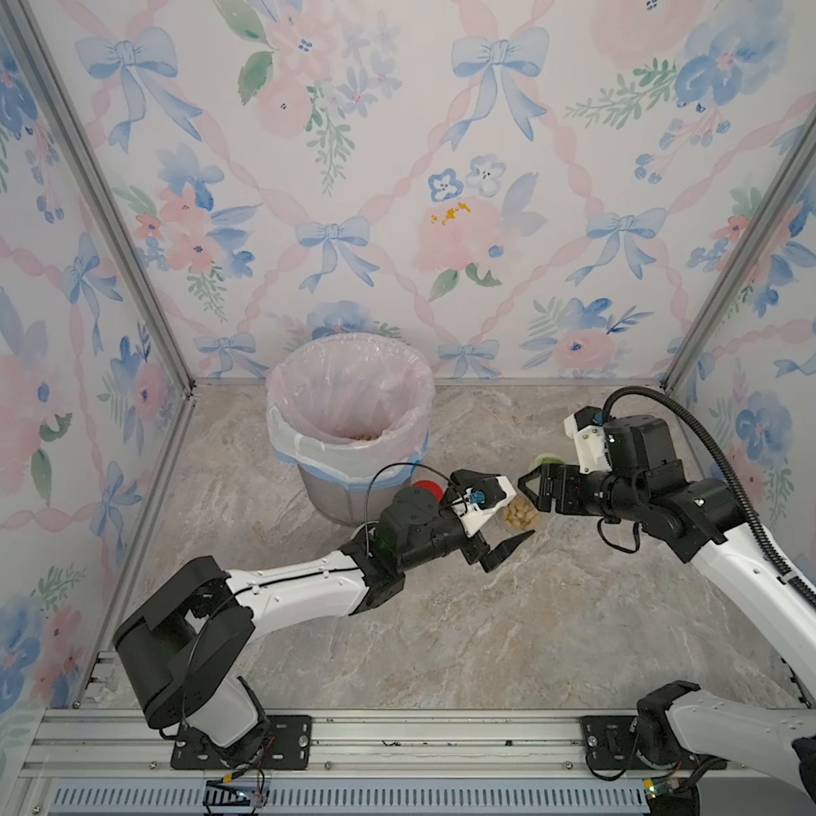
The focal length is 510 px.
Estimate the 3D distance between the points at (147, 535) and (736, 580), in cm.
96.8
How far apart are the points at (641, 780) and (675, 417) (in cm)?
79.4
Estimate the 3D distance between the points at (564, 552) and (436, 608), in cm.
27.0
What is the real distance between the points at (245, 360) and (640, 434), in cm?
93.2
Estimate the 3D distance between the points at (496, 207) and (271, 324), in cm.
53.4
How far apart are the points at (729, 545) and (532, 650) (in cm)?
45.2
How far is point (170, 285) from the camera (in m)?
1.053
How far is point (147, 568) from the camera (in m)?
0.948
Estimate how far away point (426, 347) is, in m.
1.177
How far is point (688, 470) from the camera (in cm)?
107.9
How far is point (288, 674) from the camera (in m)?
0.820
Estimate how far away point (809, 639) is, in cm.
43.3
